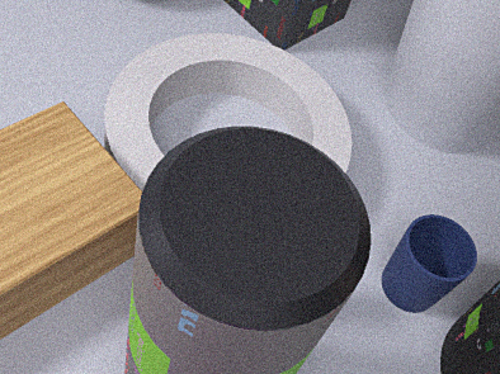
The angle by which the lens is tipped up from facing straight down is 36 degrees.
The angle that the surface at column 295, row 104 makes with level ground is 89 degrees.
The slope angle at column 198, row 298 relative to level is 45 degrees.
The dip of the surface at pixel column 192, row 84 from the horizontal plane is 90 degrees.
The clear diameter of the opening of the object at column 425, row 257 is 1 in.
